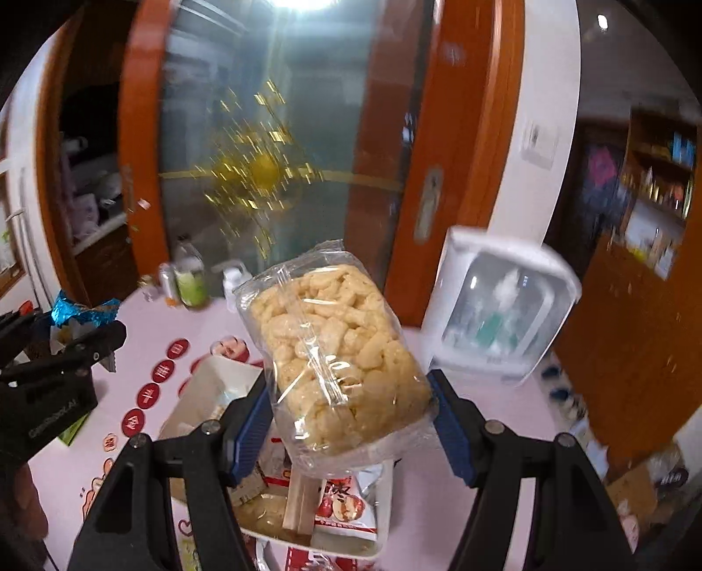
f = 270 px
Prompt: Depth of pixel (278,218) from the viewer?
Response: 56.1 centimetres.

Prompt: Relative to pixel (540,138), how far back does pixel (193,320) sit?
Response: 20.5 centimetres.

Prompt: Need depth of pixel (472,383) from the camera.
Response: 51.2 centimetres.

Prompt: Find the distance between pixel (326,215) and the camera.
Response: 55.7 centimetres.

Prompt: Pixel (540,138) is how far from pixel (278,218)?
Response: 59.6 centimetres.

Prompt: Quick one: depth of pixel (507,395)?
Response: 50.0 centimetres.

